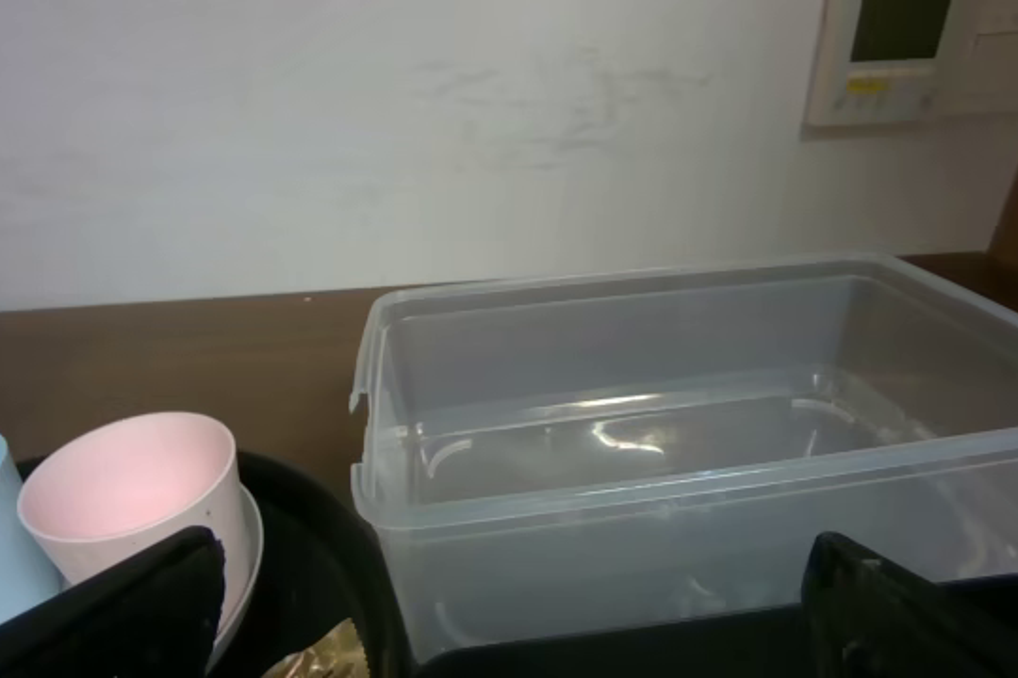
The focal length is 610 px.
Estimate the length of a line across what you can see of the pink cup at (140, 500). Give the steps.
True size ≈ 8.2 cm
Edges: (34, 471), (246, 529)
Apparent size = sqrt((246 - 34)^2 + (529 - 471)^2) = 220 px
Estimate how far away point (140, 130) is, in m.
0.541
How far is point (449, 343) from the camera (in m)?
0.366
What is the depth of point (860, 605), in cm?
7.9
